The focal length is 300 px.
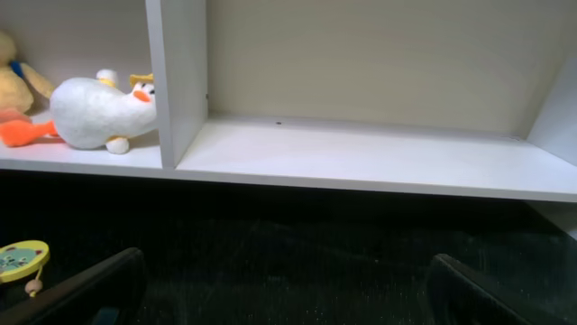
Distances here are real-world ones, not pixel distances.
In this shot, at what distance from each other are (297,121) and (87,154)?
28.6 centimetres

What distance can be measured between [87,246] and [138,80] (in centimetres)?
18.9

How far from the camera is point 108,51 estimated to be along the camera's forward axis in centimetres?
42.2

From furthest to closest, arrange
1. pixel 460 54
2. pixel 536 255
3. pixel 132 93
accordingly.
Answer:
pixel 460 54 → pixel 536 255 → pixel 132 93

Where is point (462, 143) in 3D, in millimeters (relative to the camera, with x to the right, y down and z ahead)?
(266, -32, 444)

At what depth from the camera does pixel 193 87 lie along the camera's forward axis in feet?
1.169

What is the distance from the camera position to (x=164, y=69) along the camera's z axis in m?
0.262

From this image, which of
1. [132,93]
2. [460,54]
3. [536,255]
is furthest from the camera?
[460,54]

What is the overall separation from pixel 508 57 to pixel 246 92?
40.3cm

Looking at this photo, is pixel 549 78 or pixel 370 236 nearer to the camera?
pixel 370 236

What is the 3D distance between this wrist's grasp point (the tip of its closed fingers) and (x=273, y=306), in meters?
0.200

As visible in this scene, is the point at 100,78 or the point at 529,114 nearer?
the point at 100,78

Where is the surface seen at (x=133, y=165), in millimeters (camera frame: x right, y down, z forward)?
(-158, 0, 304)

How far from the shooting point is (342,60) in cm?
44.3

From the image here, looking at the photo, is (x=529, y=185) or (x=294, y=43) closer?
(x=529, y=185)

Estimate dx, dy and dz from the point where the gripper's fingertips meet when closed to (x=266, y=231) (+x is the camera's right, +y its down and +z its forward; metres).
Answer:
(-0.025, 0.050, 0.260)

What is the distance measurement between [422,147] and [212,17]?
0.349 m

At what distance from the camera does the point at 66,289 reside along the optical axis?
70 mm

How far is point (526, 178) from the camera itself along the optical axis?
1.179 feet

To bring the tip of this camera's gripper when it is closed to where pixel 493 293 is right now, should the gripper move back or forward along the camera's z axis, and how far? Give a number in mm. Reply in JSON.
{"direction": "back", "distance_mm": 30}

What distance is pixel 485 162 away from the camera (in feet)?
1.291

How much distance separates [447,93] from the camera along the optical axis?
0.469 metres

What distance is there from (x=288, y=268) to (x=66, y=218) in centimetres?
27.3

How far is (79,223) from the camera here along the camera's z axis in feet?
1.137

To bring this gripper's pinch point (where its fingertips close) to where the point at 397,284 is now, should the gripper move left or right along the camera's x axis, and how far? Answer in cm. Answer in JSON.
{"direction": "right", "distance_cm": 11.3}

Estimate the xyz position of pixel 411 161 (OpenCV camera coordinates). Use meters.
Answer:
(0.158, -0.005, 0.375)

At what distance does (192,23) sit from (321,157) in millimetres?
217
